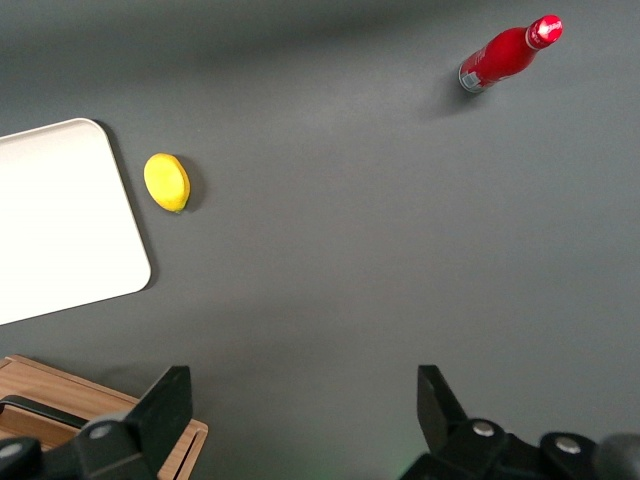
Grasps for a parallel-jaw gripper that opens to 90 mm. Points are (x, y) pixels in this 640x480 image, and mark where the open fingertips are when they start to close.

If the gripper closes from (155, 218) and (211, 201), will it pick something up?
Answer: No

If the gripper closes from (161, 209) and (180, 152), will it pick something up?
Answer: Yes

